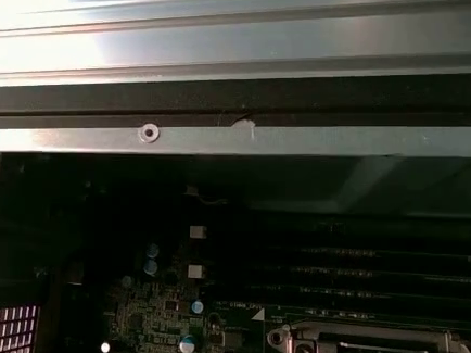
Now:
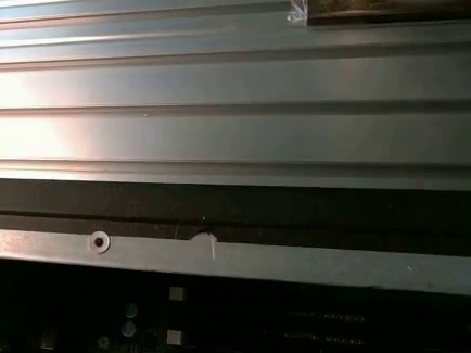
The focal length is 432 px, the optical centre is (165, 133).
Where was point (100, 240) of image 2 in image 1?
[150, 131]
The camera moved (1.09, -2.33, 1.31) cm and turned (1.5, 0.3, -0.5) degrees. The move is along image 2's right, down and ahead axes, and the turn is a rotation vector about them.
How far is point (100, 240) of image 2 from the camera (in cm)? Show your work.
Match in image 1: (150, 131)
Lens distortion: small
Without the rotation = (150, 131) rotated by (-1.5, -0.3, 0.5) degrees = (148, 142)
Shift in y = 142 − 240 = -98 px
Pixels from centre = 142 − 133 = 9 px
Depth = (focal length × move down − pixels from centre × move ahead) ÷ shift = (432 × (-2.33) − 9 × 1.31) ÷ (-98) = (-1006.56 − 11.79) ÷ (-98) = -1018.35 ÷ (-98) = 10.4 cm
